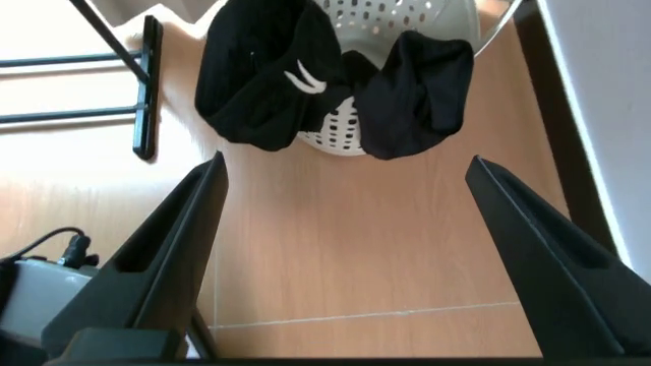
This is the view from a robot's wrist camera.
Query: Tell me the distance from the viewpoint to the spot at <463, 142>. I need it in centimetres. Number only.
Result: 78.7
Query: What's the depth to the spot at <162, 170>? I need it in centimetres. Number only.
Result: 77.9
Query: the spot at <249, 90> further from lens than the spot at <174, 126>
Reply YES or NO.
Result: NO
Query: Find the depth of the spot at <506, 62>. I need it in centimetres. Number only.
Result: 86.3
